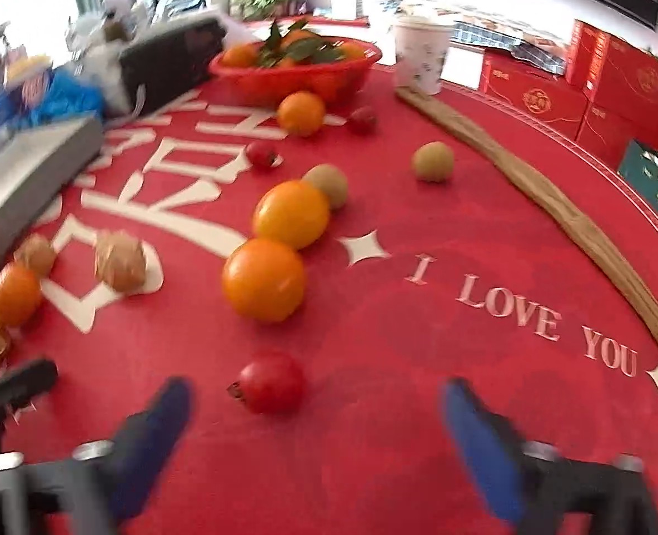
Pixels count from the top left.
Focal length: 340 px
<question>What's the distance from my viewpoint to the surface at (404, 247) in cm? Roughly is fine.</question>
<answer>18 cm</answer>
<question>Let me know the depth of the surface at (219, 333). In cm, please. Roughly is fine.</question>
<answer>15 cm</answer>
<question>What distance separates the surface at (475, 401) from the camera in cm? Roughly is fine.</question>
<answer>9 cm</answer>
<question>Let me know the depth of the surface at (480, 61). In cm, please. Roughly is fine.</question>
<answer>115 cm</answer>
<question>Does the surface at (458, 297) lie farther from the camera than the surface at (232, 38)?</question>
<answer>no</answer>
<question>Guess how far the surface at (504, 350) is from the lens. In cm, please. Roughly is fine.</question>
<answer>14 cm</answer>
